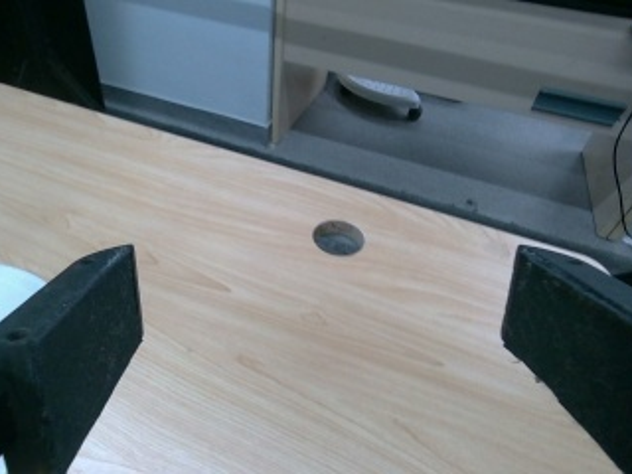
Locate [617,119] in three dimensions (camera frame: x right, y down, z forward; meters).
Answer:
(0.830, -0.325, 1.242)

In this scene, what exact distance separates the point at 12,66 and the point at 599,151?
2.09 meters

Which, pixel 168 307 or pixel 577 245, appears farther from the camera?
pixel 577 245

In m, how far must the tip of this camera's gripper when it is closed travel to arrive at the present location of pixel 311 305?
0.24

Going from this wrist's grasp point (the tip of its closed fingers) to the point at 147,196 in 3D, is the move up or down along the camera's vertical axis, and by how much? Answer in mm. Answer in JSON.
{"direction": "up", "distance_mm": 48}

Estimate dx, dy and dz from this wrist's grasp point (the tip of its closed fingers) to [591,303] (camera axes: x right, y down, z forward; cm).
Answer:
(4.6, 0.5, -3.7)

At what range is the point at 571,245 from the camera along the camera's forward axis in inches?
55.19

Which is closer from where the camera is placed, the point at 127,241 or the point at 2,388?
the point at 2,388

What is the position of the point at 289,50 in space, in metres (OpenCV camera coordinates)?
(-0.089, -0.608, 1.392)

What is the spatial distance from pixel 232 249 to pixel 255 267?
0.03 metres

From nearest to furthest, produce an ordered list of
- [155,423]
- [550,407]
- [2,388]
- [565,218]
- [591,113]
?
[2,388]
[155,423]
[550,407]
[591,113]
[565,218]

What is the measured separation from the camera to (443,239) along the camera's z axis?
0.43 meters

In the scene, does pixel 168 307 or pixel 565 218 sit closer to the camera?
pixel 168 307

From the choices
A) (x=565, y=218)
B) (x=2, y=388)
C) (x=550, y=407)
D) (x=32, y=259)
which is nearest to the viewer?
(x=2, y=388)

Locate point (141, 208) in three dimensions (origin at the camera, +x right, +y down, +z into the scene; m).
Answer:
(-0.173, -0.028, 0.413)

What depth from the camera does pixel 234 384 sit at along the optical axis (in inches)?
11.58

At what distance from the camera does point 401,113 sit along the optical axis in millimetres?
1920

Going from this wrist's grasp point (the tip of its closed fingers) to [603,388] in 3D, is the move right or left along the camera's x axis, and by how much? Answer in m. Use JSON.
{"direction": "right", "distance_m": 0.047}

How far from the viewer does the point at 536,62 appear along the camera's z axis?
3.954 ft

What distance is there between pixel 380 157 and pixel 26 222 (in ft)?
4.57

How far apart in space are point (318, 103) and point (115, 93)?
0.86 m

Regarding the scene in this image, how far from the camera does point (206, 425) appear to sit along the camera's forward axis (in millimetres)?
271

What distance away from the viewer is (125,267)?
8.6 centimetres

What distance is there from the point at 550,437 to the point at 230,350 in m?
0.23

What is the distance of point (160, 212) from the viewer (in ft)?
1.36

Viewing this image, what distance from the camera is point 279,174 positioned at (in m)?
0.48

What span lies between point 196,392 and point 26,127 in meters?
0.42
